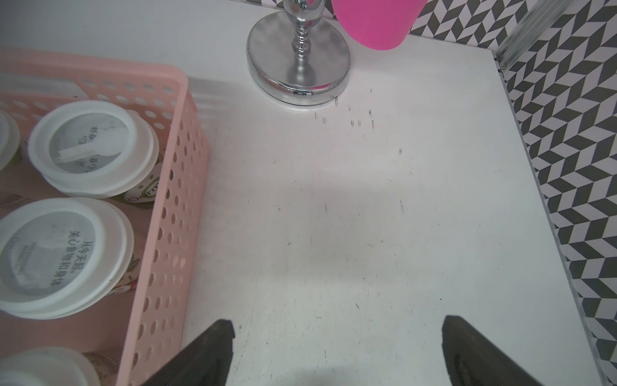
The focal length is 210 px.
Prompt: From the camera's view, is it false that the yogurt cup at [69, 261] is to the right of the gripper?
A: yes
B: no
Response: A

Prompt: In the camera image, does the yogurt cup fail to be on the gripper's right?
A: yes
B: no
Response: A

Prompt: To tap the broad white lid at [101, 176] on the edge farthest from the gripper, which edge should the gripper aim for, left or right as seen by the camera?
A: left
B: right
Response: A

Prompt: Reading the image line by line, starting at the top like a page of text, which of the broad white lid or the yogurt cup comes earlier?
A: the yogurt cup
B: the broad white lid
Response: B

